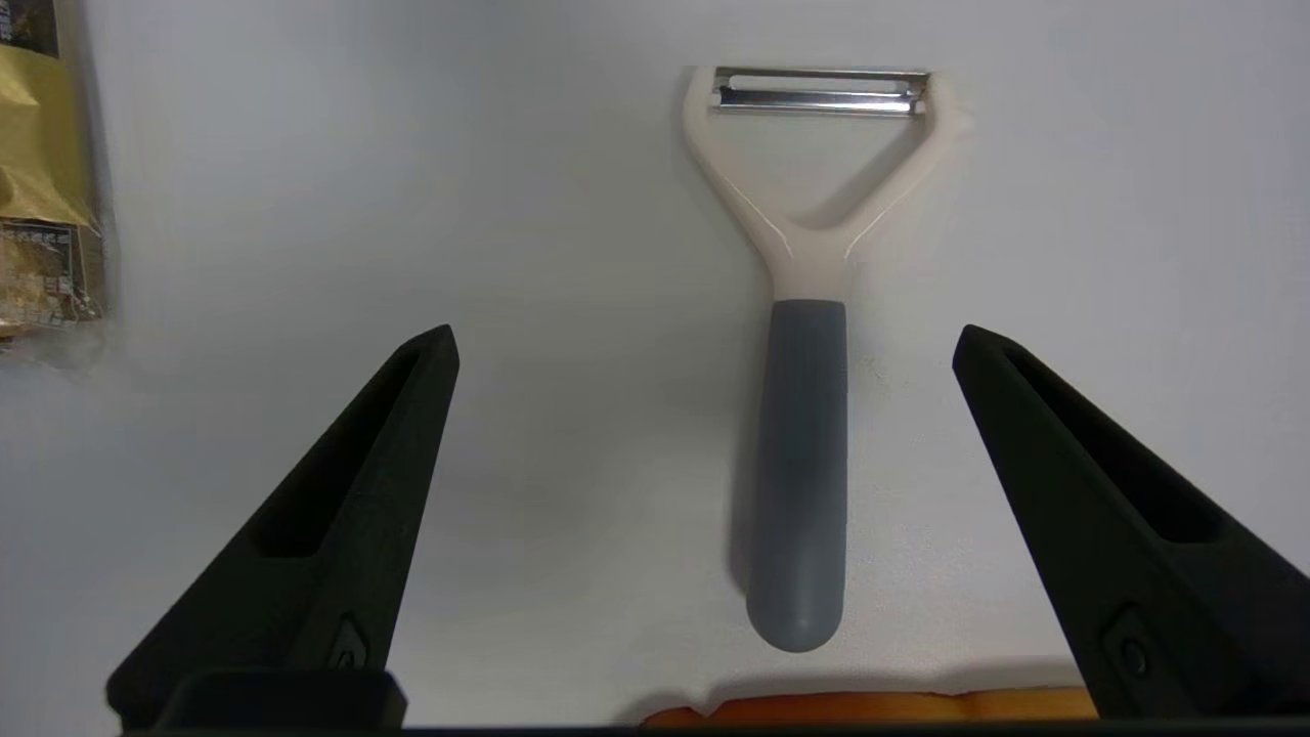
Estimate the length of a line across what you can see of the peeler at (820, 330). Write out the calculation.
Physical size ~ 14.5 cm
Edges: (814, 647), (825, 69)
Size in the image = sqrt((825 - 814)**2 + (647 - 69)**2) = 578 px
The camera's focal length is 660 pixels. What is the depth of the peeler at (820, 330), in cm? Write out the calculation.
Depth = focal length * physical size / size in the image = 660 * 14.5 / 578 = 16.6 cm
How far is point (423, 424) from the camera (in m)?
0.101
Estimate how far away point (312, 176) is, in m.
0.179
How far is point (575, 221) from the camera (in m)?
0.175
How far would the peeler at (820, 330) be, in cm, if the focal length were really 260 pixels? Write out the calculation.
Depth = focal length * physical size / size in the image = 260 * 14.5 / 578 = 6.5 cm
